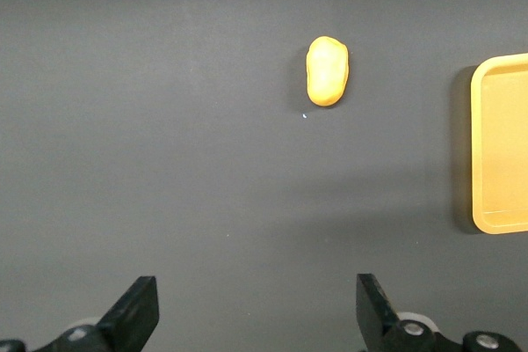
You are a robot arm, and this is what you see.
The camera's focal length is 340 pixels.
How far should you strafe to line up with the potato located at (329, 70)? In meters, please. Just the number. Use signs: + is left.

-0.076

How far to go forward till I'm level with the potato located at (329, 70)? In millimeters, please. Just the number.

310

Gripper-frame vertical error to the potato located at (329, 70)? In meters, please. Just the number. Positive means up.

0.167

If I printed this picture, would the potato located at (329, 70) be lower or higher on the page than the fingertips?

higher

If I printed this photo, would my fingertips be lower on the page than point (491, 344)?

no

